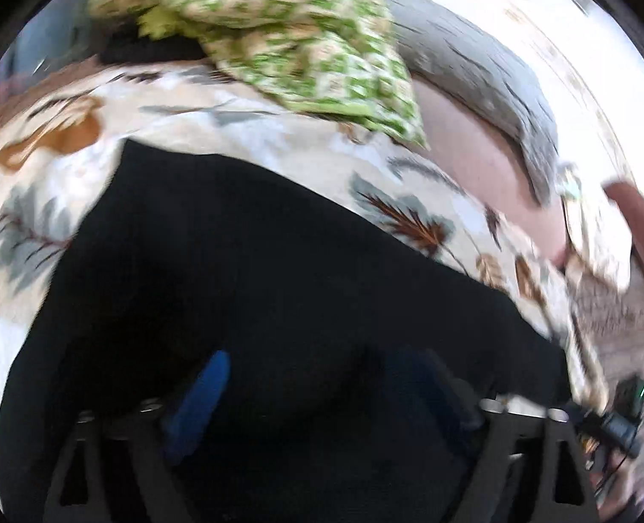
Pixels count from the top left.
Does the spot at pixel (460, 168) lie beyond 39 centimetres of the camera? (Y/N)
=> Y
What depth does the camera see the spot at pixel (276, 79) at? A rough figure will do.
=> Around 34 centimetres
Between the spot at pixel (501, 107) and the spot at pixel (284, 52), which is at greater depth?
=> The spot at pixel (501, 107)
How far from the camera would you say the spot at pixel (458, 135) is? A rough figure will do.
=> Around 49 centimetres
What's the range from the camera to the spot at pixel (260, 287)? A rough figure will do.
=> Around 14 centimetres
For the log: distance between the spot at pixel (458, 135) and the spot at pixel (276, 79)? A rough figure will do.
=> Around 40 centimetres
